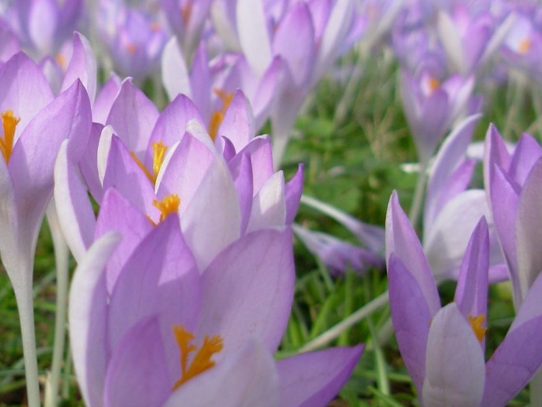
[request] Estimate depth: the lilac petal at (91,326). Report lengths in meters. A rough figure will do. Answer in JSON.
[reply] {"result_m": 0.19}
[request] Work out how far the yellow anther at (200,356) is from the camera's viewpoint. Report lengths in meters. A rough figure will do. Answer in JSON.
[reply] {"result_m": 0.20}
